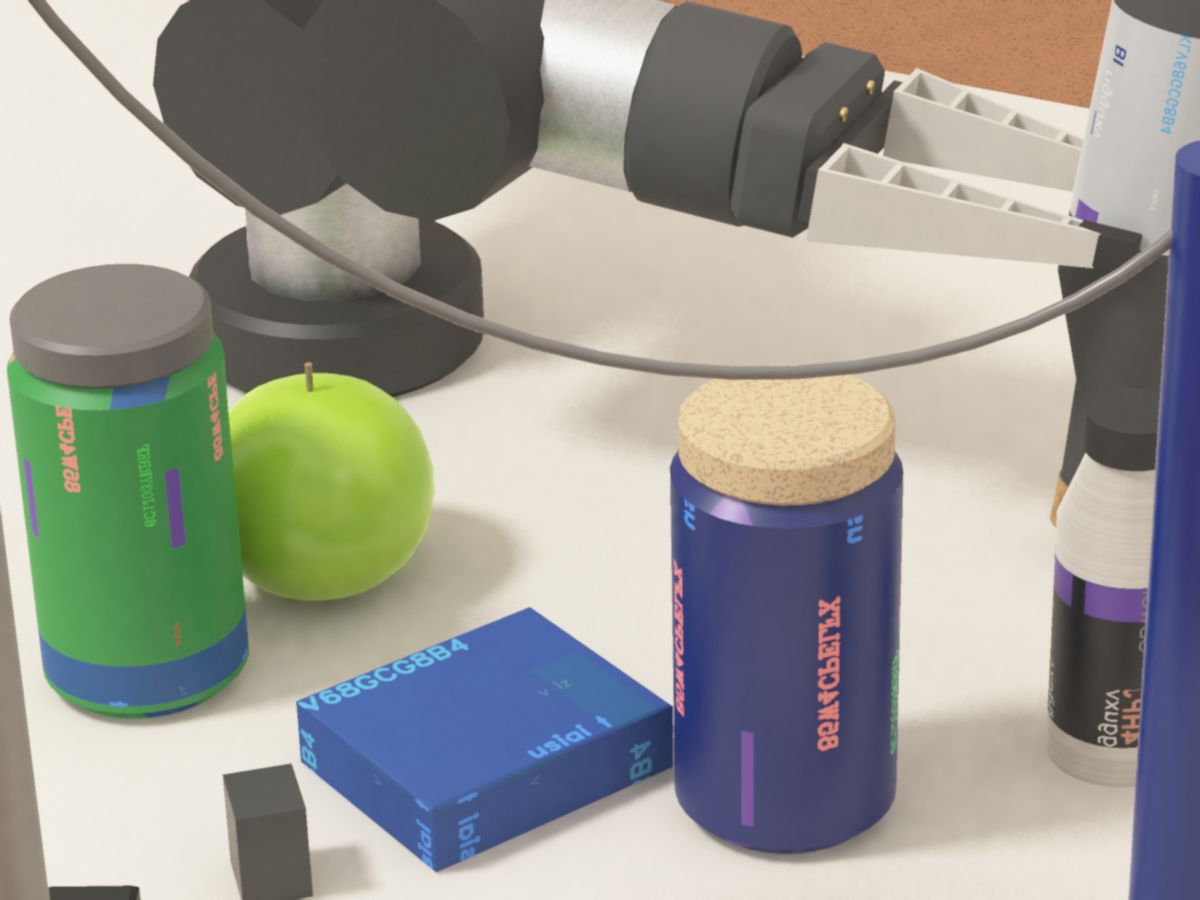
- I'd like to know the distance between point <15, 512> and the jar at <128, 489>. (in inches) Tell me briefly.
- A straight line from point <15, 512> to the jar at <128, 489> would be 7.3 inches long.
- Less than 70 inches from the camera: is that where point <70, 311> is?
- Yes
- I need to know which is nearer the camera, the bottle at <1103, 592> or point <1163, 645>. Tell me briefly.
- The nearer to the camera, of the bottle at <1103, 592> and point <1163, 645>, is point <1163, 645>.
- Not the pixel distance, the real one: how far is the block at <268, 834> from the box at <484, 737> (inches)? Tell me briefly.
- Straight-line distance, the block at <268, 834> to the box at <484, 737>: 3.2 inches.
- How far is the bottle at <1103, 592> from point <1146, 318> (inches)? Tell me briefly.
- The segment joining the bottle at <1103, 592> and point <1146, 318> has a length of 5.0 inches.
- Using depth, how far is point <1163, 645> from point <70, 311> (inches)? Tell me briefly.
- The real-world distance between point <1163, 645> and point <70, 311> is approximately 14.9 inches.
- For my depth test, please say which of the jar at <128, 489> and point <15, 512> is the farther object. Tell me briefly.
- Looking at the jar at <128, 489> and point <15, 512>, the one further back is point <15, 512>.
